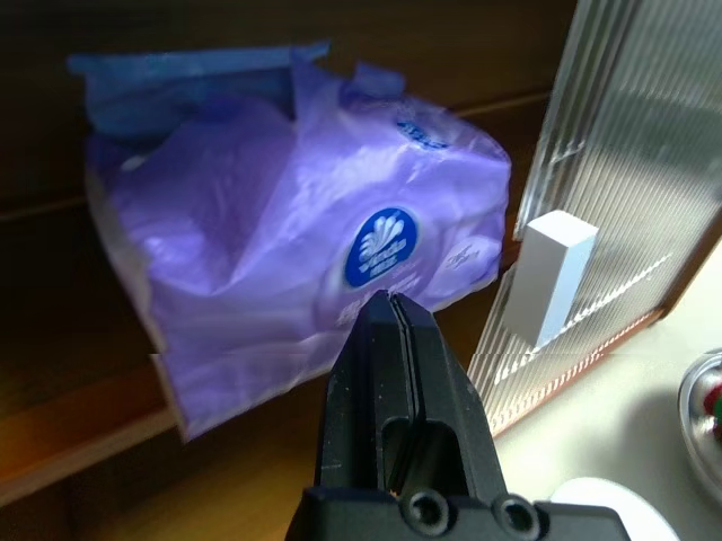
Camera distance of the point at x=326, y=257? Reply in plain English. 10.9 centimetres from the camera.
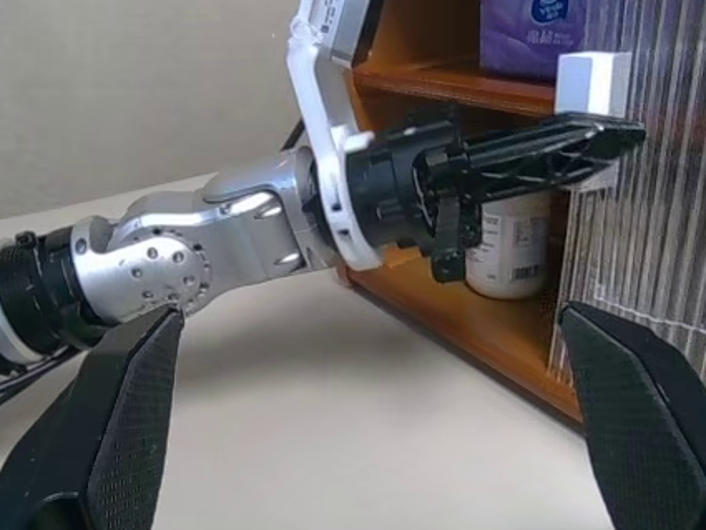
Camera distance of the point at x=645, y=306? Reply in plain English. 27.9 centimetres from the camera.
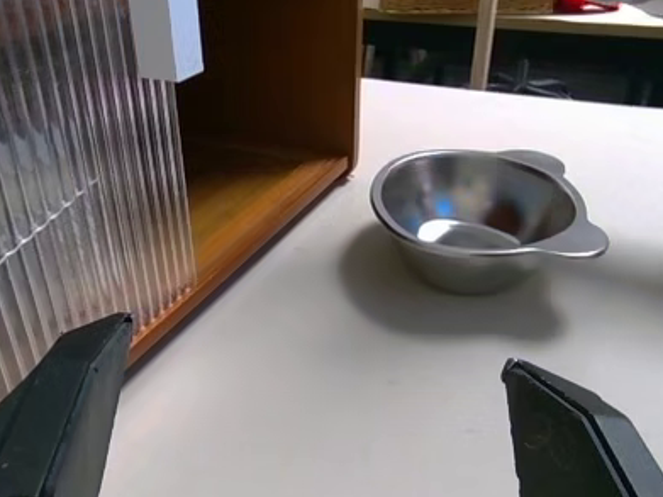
Camera distance of the point at x=144, y=460? Reply in plain English. 27.1 centimetres from the camera.
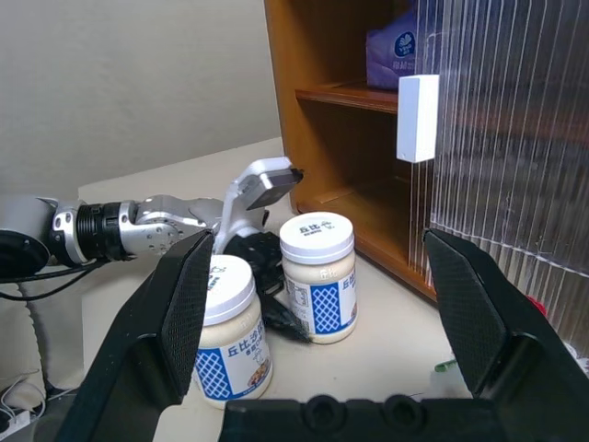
Camera distance of the point at x=301, y=368? Reply in plain English. 27.0 centimetres from the camera.
